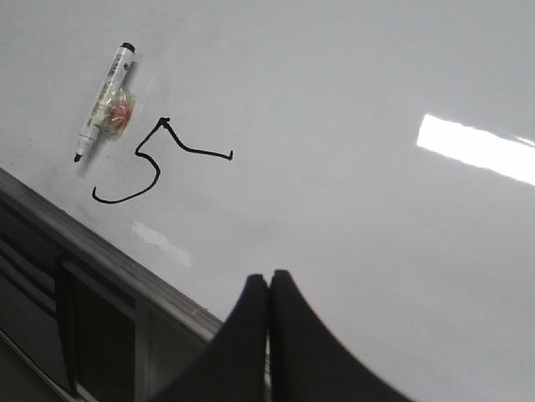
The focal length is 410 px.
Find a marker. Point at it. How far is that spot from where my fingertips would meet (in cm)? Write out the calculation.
Where the fingertips would meet: pixel (273, 303), depth ≈ 11.7 cm
Marker: pixel (123, 58), depth ≈ 42.2 cm
Forward = object depth - fingertip depth = 42.2 - 11.7 = 30.5 cm
Right of the fingertips ≈ -15.2 cm
Down from the fingertips ≈ -16.9 cm
Distance = √(forward² + right² + down²) = √(30.5² + (-15.2)² + (-16.9)²) = 38.0 cm
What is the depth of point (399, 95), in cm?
33.2
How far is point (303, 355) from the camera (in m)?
0.073
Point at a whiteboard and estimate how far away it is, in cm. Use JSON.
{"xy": [404, 240], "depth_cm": 29.6}
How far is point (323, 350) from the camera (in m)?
0.075
